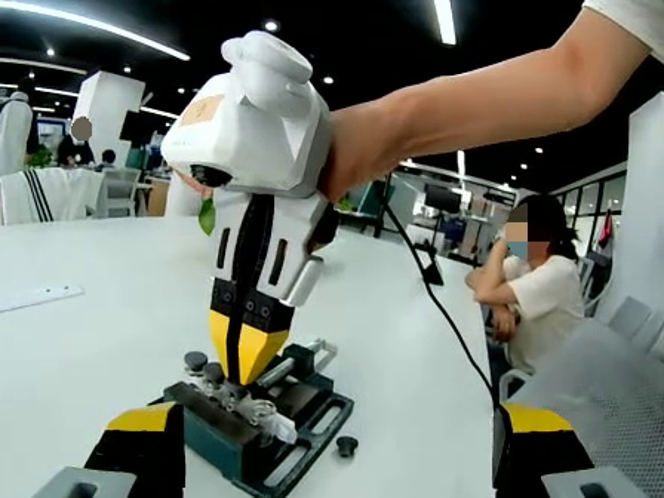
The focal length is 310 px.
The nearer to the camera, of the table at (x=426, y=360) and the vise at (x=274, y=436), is the vise.
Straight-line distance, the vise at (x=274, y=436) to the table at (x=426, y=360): 30 cm.
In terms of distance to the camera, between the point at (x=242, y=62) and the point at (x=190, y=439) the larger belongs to the point at (x=190, y=439).
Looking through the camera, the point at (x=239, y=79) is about 14 cm away.
